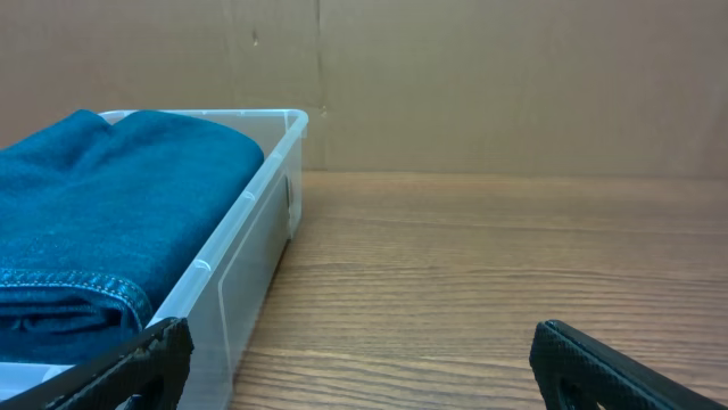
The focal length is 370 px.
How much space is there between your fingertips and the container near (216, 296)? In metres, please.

approx 0.151 m

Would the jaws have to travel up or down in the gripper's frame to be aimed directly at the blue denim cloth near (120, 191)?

Move the gripper down.

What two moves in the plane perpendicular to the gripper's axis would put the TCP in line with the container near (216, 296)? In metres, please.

Move the gripper 0.086 m left and 0.070 m down.

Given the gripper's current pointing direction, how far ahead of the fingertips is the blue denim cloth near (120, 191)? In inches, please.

Close to 7.6 in.

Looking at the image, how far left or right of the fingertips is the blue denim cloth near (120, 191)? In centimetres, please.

Should be 19.2 cm left.

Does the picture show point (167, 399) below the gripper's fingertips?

Yes.

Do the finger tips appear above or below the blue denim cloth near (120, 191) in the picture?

In the picture, the finger tips are below the blue denim cloth near (120, 191).

